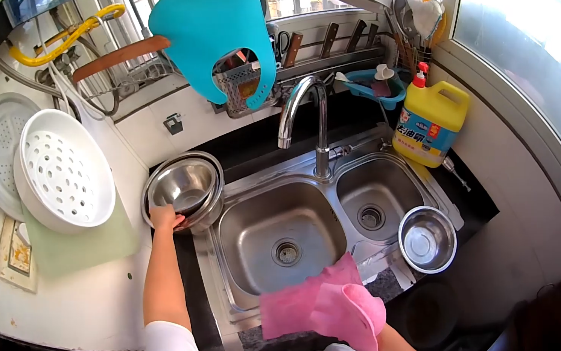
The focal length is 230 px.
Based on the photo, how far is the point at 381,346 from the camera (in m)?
0.319

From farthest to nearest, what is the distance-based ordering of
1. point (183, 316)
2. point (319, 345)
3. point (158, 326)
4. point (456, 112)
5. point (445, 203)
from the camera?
point (445, 203), point (456, 112), point (319, 345), point (183, 316), point (158, 326)

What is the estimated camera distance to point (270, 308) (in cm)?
49.6

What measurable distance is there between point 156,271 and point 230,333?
0.282 metres

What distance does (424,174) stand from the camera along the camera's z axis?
675 millimetres

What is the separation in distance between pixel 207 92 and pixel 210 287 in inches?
19.17

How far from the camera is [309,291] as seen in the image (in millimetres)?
520

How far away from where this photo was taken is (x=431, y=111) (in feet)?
1.807

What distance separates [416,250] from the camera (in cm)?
55.2

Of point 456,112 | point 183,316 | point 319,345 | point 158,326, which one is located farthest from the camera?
point 456,112

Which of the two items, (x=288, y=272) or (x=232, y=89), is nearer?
(x=232, y=89)

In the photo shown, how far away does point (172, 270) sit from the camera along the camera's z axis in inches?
14.42

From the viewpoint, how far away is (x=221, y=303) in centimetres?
52.5

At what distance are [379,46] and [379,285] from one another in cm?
80.8

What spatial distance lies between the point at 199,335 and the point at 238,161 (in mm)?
571

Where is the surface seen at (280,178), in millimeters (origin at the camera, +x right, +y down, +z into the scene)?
(0, 9, 755)

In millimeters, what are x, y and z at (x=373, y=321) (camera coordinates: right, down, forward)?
(175, 266, 340)

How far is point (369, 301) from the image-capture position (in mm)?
370

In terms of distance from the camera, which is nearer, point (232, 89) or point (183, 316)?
point (183, 316)

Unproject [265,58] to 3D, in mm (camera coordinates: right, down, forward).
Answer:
(-31, -251, 454)

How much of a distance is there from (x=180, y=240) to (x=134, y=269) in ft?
0.959

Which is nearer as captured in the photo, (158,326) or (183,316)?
(158,326)

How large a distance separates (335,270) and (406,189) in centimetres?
39.9
